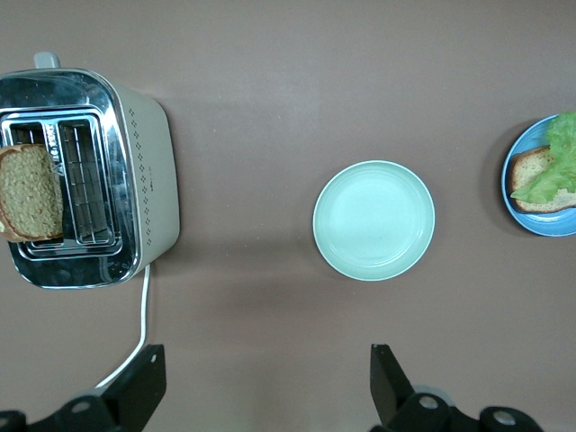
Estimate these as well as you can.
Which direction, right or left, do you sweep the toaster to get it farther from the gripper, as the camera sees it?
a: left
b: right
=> a
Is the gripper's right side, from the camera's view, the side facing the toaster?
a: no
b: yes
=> a
